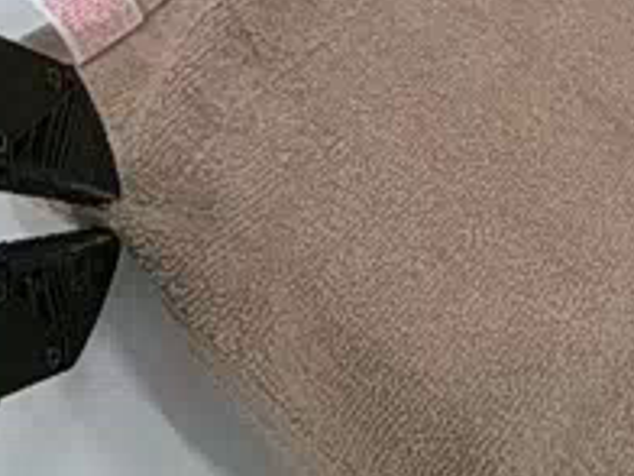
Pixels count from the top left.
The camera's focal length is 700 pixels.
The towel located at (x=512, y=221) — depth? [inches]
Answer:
About 9.2 in.
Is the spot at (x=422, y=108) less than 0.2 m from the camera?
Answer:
No.
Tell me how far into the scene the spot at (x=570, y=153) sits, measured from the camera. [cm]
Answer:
About 24.4 cm.
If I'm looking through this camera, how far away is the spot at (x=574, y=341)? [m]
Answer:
About 0.218 m.
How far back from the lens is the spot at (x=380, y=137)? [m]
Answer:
About 0.243 m.
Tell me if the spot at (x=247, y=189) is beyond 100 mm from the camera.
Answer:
Yes.
